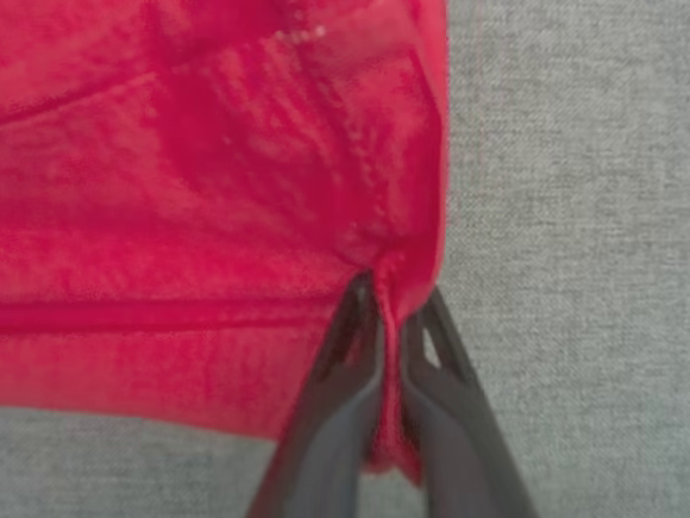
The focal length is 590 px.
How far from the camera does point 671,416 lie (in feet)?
0.407

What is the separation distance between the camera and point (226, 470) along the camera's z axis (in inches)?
4.83

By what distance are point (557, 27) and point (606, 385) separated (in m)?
0.076

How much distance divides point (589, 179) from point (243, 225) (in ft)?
0.236

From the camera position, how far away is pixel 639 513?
0.126 metres

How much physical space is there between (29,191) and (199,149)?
0.033 metres

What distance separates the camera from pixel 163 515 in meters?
0.123

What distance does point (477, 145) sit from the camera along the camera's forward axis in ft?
0.391

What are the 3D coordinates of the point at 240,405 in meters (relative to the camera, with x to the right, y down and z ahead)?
(-0.020, 0.029, 0.118)

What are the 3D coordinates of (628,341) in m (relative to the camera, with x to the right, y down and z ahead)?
(0.060, 0.018, 0.122)

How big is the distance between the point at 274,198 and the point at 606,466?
0.090 m

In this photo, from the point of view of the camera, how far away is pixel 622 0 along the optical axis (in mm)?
119

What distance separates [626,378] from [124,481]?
107mm

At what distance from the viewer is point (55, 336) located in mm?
116

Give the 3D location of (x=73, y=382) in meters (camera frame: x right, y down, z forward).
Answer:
(-0.053, 0.024, 0.118)

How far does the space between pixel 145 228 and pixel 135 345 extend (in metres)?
0.023

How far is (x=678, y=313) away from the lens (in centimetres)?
12.2

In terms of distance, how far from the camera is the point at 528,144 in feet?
0.392
